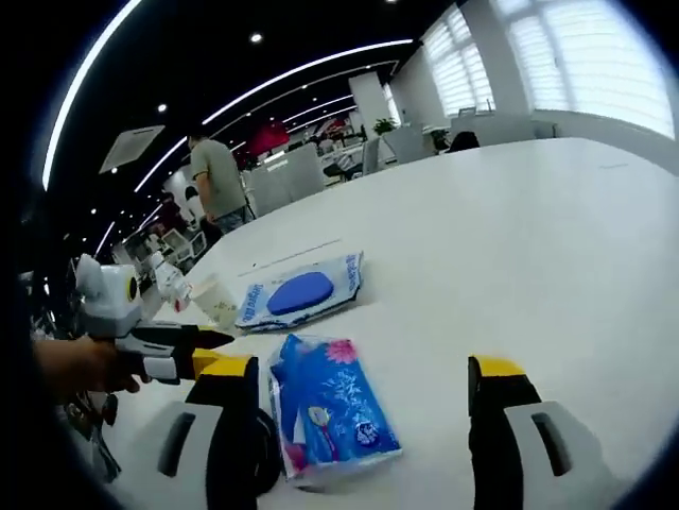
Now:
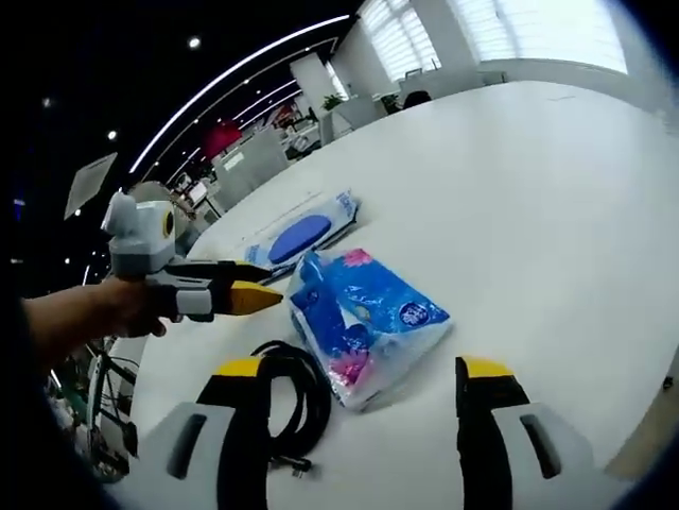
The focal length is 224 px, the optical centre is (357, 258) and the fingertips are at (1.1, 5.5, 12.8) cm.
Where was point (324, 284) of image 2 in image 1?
[297, 372]
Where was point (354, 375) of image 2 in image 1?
[301, 465]
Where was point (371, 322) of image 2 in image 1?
[327, 431]
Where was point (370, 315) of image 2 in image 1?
[329, 422]
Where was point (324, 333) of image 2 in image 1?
[287, 417]
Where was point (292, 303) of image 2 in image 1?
[271, 371]
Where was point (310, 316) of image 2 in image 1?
[282, 392]
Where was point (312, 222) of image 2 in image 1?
[316, 282]
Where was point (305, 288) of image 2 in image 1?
[283, 365]
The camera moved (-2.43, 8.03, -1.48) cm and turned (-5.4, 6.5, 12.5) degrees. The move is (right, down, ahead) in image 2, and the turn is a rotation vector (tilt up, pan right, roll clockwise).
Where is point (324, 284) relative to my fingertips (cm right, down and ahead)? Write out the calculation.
Match in image 1: (297, 372)
Lens distortion: too large to triangulate
Estimated depth ~ 19.3 cm
Right of the camera = (x - centre x) * depth / focal length = (324 - 357) * 19.3 / 224 = -2.8 cm
Down from the camera = (y - centre y) * depth / focal length = (284 - 258) * 19.3 / 224 = 2.2 cm
Offset = (right, down, depth) - fingertips = (-2.8, 2.2, 19.3) - (1.1, 5.5, 12.8) = (-3.9, -3.3, 6.5) cm
Between the fingers? no
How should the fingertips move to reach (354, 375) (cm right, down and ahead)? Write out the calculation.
Match in image 1: (301, 465)
Lens distortion: too large to triangulate
Estimated depth ~ 14.8 cm
Right of the camera ~ -0.2 cm
Down from the camera ~ 8.5 cm
Offset = (right, down, depth) - fingertips = (-0.2, 8.5, 14.8) - (1.1, 5.5, 12.8) = (-1.3, 3.0, 2.0) cm
Between the fingers? no
